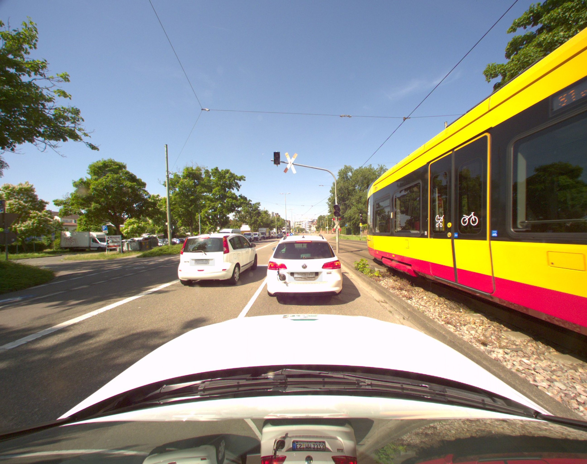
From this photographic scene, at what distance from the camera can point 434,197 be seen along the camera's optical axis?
443cm

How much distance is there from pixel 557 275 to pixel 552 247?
30 cm

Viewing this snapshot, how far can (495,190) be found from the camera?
19.0ft

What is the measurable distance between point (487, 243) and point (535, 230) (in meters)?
0.61

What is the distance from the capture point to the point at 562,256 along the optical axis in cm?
229

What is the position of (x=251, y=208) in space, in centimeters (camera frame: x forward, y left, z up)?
(5641, 1191, 567)

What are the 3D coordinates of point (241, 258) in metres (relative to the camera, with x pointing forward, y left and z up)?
(7.12, 1.83, -0.88)

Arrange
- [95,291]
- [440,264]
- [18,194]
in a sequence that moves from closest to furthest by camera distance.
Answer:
1. [440,264]
2. [95,291]
3. [18,194]

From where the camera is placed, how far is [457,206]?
418 centimetres

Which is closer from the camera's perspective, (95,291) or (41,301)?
(41,301)

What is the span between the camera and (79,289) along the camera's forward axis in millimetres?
6879

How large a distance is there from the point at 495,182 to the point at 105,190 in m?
28.3

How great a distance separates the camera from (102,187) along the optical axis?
65.5ft

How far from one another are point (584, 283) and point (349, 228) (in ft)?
209

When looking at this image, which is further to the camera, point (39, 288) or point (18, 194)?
point (18, 194)

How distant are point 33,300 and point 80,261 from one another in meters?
17.1

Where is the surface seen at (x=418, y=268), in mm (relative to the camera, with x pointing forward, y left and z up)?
(5191, -2857, -877)

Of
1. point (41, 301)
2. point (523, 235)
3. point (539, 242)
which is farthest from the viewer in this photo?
point (41, 301)

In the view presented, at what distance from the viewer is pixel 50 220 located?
28727mm

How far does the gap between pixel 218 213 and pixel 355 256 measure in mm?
26739

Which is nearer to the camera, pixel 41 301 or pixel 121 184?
pixel 41 301

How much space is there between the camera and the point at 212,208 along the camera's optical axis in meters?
37.1

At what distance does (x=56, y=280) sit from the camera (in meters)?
9.57
